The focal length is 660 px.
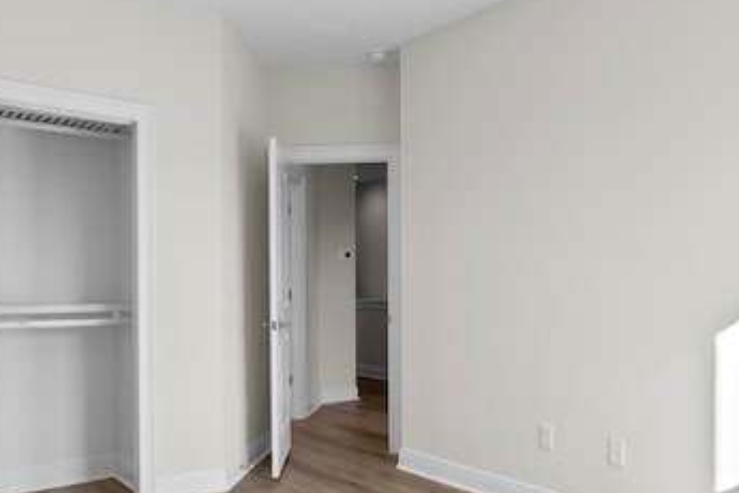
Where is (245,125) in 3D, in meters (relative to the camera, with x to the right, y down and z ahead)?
(-0.80, -0.78, 4.39)

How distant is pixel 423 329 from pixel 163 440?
5.39 feet

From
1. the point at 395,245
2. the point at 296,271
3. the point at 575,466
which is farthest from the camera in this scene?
the point at 296,271

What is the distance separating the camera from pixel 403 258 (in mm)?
4334

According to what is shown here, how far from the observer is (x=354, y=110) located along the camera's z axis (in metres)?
4.75

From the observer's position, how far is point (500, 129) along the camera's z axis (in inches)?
145

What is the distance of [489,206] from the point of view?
3.73 metres

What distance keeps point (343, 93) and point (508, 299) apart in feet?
6.71

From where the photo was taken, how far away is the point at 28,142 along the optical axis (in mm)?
4007

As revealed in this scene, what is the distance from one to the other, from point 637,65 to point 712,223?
32.5 inches

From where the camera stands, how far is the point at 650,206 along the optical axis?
9.59ft

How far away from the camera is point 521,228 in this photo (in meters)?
3.53

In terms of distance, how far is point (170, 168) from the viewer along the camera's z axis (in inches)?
148

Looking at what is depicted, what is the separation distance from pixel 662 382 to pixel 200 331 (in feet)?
8.18

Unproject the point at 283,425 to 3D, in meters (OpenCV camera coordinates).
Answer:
(-0.55, 1.18, 4.33)

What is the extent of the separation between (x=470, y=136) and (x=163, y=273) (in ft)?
6.25

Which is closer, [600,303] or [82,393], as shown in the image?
[600,303]

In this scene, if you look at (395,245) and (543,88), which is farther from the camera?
(395,245)

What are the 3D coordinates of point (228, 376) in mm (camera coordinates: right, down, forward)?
(-833, 776, 3963)

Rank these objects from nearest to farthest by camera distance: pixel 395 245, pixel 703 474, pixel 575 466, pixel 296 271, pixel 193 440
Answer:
1. pixel 703 474
2. pixel 575 466
3. pixel 193 440
4. pixel 395 245
5. pixel 296 271

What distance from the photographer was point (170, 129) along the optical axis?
3778mm

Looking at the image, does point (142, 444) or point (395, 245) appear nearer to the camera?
point (142, 444)

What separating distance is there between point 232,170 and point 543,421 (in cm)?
232
